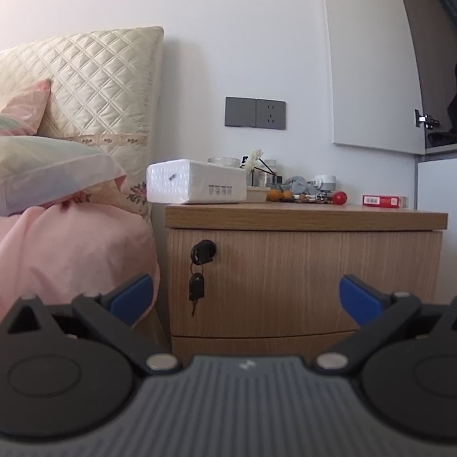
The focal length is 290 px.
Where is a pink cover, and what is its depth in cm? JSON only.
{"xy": [57, 253], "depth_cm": 23.1}
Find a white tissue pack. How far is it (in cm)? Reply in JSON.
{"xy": [181, 181], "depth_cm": 37.1}
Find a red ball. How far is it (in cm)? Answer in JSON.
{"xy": [341, 195], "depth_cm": 59.5}
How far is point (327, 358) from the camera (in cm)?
6.0
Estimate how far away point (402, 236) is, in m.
0.36
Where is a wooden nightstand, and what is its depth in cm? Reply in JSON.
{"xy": [281, 262], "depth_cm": 35.1}
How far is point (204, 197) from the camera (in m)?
0.39
